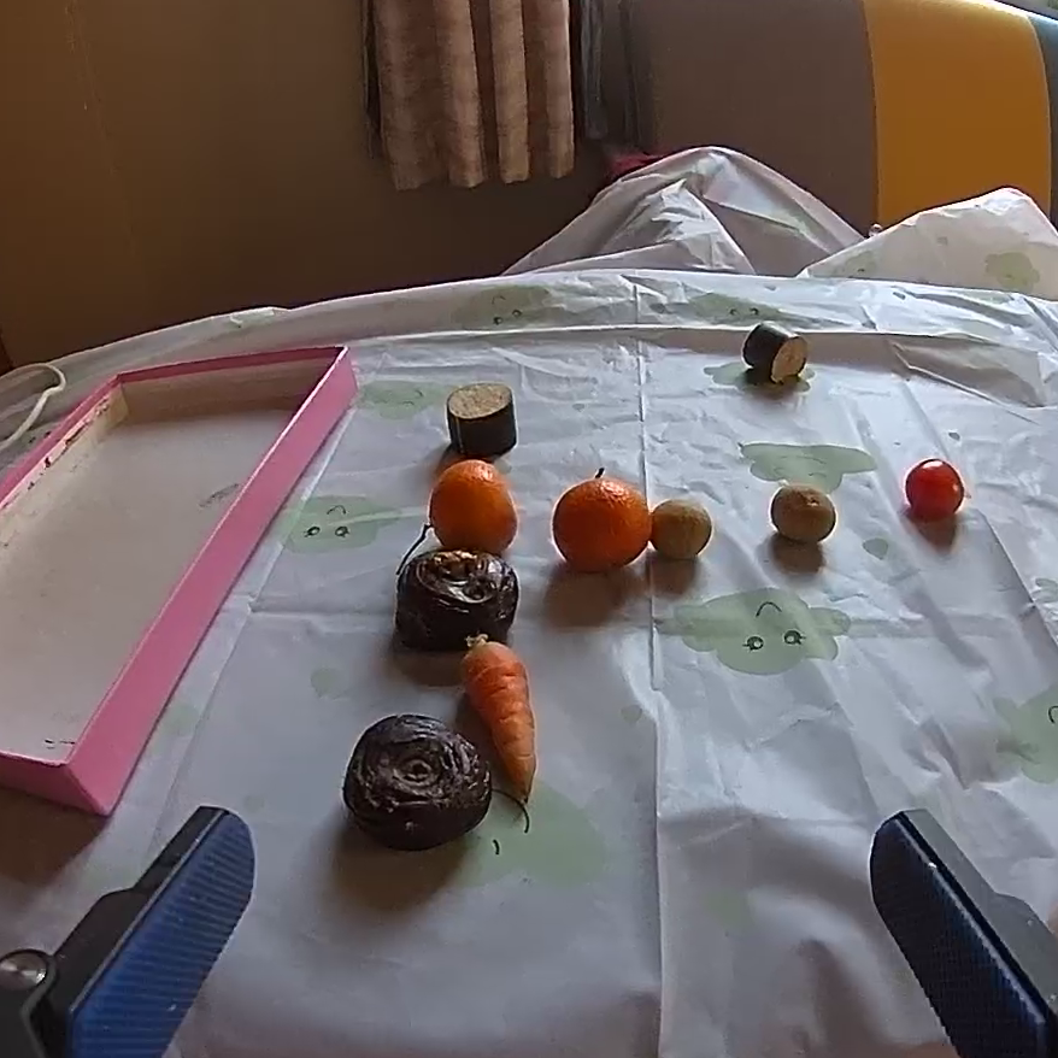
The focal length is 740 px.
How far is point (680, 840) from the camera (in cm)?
21.0
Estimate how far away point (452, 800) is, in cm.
20.3
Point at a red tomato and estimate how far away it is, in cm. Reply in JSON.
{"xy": [933, 486], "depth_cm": 31.2}
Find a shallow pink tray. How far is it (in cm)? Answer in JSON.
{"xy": [109, 728], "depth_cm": 21.7}
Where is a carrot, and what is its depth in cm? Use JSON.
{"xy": [504, 704], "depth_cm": 23.7}
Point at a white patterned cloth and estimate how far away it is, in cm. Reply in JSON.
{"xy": [928, 718], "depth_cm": 23.5}
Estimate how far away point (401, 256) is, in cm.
128.9
